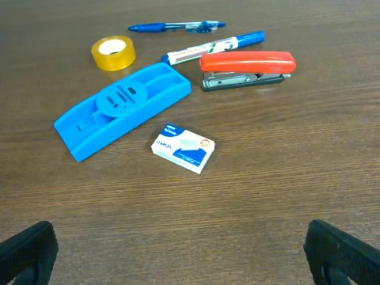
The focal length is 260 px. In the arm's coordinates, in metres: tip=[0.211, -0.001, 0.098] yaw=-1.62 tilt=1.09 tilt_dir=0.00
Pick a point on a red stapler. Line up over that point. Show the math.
Red stapler: at (247, 68)
Where the gripper would land: (195, 281)
Gap right in the picture ~ 0.059 m
Gap up in the picture ~ 0.197 m
Picture right, in the arm's axes = (cos(yaw), sin(yaw)) = (cos(-1.62), sin(-1.62)) = (-0.049, -0.999)
Picture up, in the arm's axes = (-sin(yaw), cos(yaw)) = (0.999, -0.049)
Move = gap right * picture right + gap up * picture up = 0.059 * (-0.049, -0.999) + 0.197 * (0.999, -0.049) = (0.194, -0.069) m
Goal = tip + move = (0.211, -0.001) + (0.194, -0.069) = (0.405, -0.070) m
Distance to move = sqrt(0.194**2 + (-0.069)**2) = 0.206 m
Lined up before moving (within 0.02 m)? 0.206 >= 0.02, so no
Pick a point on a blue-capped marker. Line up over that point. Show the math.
Blue-capped marker: at (213, 45)
Where the gripper would land: (195, 281)
Gap right in the picture ~ 0.027 m
Gap up in the picture ~ 0.262 m
Picture right, in the arm's axes = (cos(yaw), sin(yaw)) = (cos(-1.62), sin(-1.62)) = (-0.049, -0.999)
Picture up, in the arm's axes = (-sin(yaw), cos(yaw)) = (0.999, -0.049)
Move = gap right * picture right + gap up * picture up = 0.027 * (-0.049, -0.999) + 0.262 * (0.999, -0.049) = (0.260, -0.040) m
Goal = tip + move = (0.211, -0.001) + (0.260, -0.040) = (0.471, -0.041) m
Distance to move = sqrt(0.260**2 + (-0.040)**2) = 0.263 m
Lined up before moving (within 0.02 m)? 0.263 >= 0.02, so no
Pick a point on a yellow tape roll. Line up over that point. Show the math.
Yellow tape roll: at (113, 52)
Where the gripper would land: (195, 281)
Gap right in the picture ~ -0.103 m
Gap up in the picture ~ 0.266 m
Picture right, in the arm's axes = (cos(yaw), sin(yaw)) = (cos(-1.62), sin(-1.62)) = (-0.049, -0.999)
Picture up, in the arm's axes = (-sin(yaw), cos(yaw)) = (0.999, -0.049)
Move = gap right * picture right + gap up * picture up = -0.103 * (-0.049, -0.999) + 0.266 * (0.999, -0.049) = (0.271, 0.090) m
Goal = tip + move = (0.211, -0.001) + (0.271, 0.090) = (0.482, 0.089) m
Distance to move = sqrt(0.271**2 + 0.090**2) = 0.286 m
Lined up before moving (within 0.02 m)? 0.286 >= 0.02, so no
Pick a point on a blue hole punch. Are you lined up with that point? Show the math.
Blue hole punch: at (122, 104)
Where the gripper would land: (195, 281)
Gap right in the picture ~ -0.070 m
Gap up in the picture ~ 0.155 m
Picture right, in the arm's axes = (cos(yaw), sin(yaw)) = (cos(-1.62), sin(-1.62)) = (-0.049, -0.999)
Picture up, in the arm's axes = (-sin(yaw), cos(yaw)) = (0.999, -0.049)
Move = gap right * picture right + gap up * picture up = -0.070 * (-0.049, -0.999) + 0.155 * (0.999, -0.049) = (0.158, 0.062) m
Goal = tip + move = (0.211, -0.001) + (0.158, 0.062) = (0.369, 0.061) m
Distance to move = sqrt(0.158**2 + 0.062**2) = 0.170 m
Lined up (within 0.02 m)? 0.170 >= 0.02, so no
